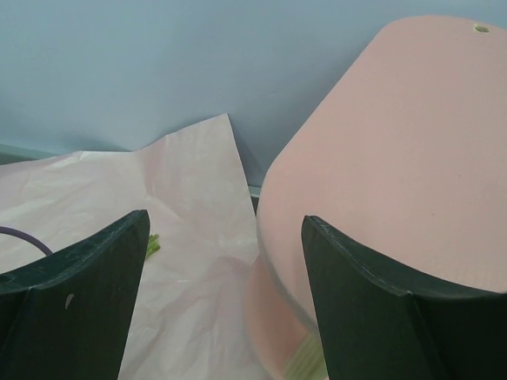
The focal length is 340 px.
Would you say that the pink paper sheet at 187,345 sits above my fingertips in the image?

No.

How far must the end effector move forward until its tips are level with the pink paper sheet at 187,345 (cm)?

4.2 centimetres forward.

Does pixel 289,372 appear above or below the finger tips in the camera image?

In the camera image, pixel 289,372 is below the finger tips.

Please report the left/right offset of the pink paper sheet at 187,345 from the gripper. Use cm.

Roughly 5.5 centimetres left for the pink paper sheet at 187,345.

